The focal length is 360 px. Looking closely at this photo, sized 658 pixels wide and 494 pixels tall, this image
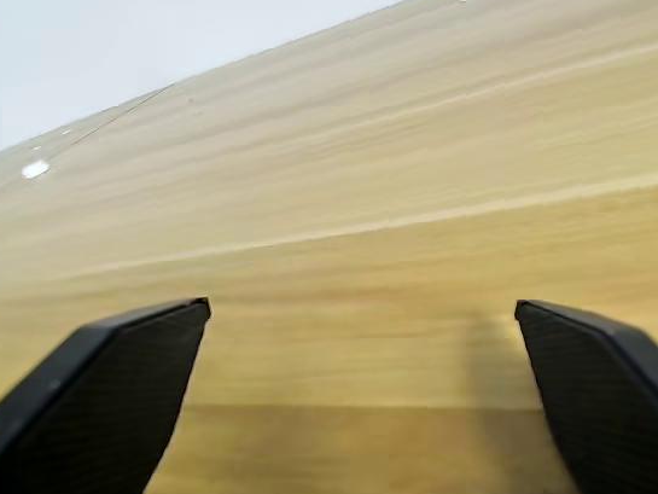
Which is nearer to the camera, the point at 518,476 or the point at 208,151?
the point at 518,476

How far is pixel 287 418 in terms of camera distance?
10.8cm

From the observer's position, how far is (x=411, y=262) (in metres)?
0.137

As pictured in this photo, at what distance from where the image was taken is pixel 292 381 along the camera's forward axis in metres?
0.117

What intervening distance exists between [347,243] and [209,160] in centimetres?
18.5

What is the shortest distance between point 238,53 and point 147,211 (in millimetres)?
372

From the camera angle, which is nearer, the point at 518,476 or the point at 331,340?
the point at 518,476

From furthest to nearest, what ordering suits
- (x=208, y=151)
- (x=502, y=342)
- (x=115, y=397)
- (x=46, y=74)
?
(x=46, y=74) → (x=208, y=151) → (x=502, y=342) → (x=115, y=397)

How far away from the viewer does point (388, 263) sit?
0.460 feet

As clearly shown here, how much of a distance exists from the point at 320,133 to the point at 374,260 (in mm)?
143

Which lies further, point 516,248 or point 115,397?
point 516,248

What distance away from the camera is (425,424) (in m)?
0.094

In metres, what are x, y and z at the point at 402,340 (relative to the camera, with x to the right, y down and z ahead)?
(0.024, 0.030, 0.115)

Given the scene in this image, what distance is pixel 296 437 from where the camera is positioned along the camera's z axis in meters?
0.103

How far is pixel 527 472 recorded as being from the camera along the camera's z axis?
0.258 feet

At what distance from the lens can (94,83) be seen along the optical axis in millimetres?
602

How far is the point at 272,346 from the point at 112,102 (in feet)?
2.105

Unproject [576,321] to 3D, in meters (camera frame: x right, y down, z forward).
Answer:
(0.049, 0.015, 0.069)

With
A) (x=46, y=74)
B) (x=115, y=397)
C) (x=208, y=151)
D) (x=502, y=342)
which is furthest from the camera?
(x=46, y=74)

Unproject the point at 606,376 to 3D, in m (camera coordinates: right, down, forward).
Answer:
(0.048, 0.022, 0.060)

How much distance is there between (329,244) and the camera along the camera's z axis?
16.2cm

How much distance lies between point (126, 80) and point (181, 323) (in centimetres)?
62.9
